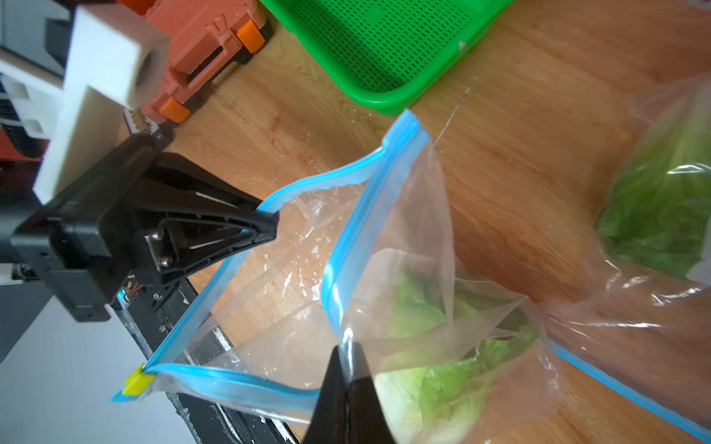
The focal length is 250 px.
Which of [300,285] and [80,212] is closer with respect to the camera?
[80,212]

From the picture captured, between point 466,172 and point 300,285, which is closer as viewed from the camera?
point 466,172

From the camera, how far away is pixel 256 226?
0.179 meters

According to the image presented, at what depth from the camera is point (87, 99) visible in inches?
4.32

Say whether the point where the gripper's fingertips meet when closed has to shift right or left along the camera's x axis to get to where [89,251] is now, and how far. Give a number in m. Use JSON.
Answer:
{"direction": "left", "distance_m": 0.130}

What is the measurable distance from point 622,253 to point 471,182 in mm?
164

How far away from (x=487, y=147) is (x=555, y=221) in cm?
11.5

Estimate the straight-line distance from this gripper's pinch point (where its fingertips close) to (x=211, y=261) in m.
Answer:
0.130

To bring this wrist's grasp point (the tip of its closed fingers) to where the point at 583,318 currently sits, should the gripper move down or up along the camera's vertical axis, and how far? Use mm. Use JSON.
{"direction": "down", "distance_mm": 54}

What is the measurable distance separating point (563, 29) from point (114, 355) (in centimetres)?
84.3

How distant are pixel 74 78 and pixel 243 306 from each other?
0.344 metres

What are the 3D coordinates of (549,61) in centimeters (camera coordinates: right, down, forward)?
(26.5, -18.9, 32.6)

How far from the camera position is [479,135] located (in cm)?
33.5

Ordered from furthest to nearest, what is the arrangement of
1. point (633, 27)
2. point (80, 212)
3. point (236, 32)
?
point (236, 32) → point (633, 27) → point (80, 212)

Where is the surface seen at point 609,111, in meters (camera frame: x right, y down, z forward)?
(0.316, -0.118, 0.299)

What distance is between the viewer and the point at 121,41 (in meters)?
0.100

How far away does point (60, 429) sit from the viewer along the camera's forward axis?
0.445m

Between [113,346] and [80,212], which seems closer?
[80,212]

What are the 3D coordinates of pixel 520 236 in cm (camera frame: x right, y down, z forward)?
(21.1, 2.3, 30.4)

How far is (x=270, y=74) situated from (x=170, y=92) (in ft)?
0.574

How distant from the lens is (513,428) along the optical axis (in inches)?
10.80

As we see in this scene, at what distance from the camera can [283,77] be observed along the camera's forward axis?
0.436 metres

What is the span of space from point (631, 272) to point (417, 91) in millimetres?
298

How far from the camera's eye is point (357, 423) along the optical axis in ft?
0.200

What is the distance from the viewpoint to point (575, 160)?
0.987ft

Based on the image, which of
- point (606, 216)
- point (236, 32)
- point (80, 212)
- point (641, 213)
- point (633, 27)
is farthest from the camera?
point (236, 32)

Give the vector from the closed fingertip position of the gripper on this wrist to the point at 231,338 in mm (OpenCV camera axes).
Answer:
(-181, 127, 291)
